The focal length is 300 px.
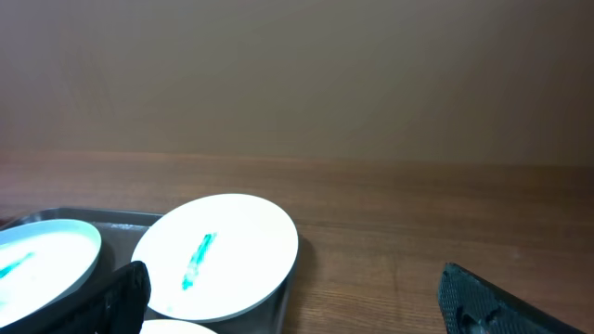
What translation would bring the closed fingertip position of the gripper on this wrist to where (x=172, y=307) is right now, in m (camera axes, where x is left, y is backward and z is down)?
(0.115, -0.187, 0.099)

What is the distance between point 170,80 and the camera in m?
0.60

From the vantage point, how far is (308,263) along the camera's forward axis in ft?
1.17

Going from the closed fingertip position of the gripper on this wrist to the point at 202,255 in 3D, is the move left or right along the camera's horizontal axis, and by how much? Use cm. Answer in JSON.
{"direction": "left", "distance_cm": 10.7}

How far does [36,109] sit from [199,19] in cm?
44.2

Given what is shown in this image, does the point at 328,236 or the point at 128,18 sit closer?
the point at 328,236

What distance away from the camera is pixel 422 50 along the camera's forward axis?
52.0 cm

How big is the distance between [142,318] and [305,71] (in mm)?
521

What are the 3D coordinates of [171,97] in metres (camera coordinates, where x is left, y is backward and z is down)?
(0.251, -0.612, -0.139)

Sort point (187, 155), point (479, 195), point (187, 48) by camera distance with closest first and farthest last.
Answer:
point (479, 195)
point (187, 48)
point (187, 155)

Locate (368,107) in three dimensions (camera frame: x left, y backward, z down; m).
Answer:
(-0.141, -0.575, -0.112)

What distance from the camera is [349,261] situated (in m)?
0.36

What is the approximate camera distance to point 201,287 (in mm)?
311

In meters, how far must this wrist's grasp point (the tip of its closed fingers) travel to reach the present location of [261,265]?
0.25

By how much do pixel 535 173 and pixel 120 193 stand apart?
2.465ft

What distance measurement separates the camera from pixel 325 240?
0.39m

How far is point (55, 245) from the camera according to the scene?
384 millimetres

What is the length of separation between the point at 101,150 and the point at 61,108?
118mm

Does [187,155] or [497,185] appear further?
[187,155]

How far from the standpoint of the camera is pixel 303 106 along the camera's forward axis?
58.8 cm

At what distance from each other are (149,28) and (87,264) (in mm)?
426

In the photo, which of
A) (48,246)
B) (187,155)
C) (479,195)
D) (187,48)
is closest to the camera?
(48,246)

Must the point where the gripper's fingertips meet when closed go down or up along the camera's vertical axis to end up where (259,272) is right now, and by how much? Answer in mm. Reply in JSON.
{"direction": "down", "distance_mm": 80}

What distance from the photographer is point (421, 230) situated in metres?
0.41

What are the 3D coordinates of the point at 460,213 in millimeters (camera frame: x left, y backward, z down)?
(-247, -443, 71)

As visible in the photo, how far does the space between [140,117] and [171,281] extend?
1.453ft

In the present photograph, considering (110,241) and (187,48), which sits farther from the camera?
(187,48)
